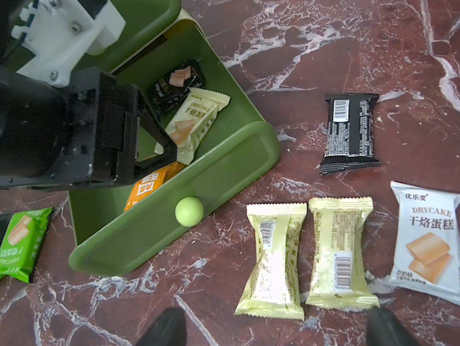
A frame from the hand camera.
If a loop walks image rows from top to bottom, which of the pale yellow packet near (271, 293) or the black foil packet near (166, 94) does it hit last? the pale yellow packet
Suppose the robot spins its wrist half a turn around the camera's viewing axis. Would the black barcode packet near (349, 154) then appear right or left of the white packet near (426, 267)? right
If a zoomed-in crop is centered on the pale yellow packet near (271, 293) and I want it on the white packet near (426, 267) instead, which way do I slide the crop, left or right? right
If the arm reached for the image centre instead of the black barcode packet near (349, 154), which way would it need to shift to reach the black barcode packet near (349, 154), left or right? right
